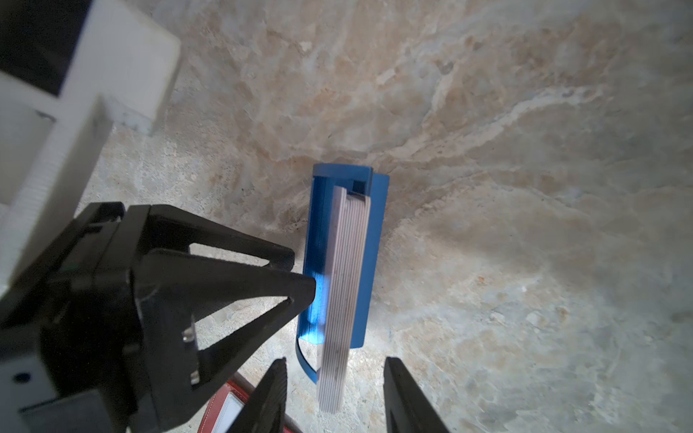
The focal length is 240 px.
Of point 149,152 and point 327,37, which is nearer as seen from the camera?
point 327,37

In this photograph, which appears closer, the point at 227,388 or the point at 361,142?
the point at 361,142

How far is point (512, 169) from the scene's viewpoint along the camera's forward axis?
5.16 inches

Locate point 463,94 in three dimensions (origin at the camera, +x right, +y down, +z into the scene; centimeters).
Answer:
(6.1, -5.9, 13.6)

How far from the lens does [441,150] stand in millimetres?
140

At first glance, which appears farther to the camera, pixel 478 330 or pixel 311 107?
pixel 311 107

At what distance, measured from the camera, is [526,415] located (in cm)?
13.5

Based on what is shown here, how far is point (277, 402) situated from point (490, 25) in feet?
0.59

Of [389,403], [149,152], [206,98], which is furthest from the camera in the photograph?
[149,152]

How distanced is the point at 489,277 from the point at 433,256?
0.099 feet

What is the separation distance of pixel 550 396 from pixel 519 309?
0.05 metres

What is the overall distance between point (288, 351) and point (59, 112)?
171 mm

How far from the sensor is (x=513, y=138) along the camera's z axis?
0.13m

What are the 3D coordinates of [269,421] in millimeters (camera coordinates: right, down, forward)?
(-22, 54, 64)

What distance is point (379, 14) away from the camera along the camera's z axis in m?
0.14

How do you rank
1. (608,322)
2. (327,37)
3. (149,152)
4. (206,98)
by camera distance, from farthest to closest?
(149,152)
(206,98)
(327,37)
(608,322)

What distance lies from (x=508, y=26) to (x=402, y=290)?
0.451 ft

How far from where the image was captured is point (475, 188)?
0.14 metres

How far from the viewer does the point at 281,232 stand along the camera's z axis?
6.83 inches

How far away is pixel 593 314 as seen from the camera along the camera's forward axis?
124mm

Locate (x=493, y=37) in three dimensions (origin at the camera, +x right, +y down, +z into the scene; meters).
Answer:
(0.072, -0.082, 0.130)

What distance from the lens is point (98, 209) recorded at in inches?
4.56

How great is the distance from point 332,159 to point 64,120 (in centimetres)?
11.5
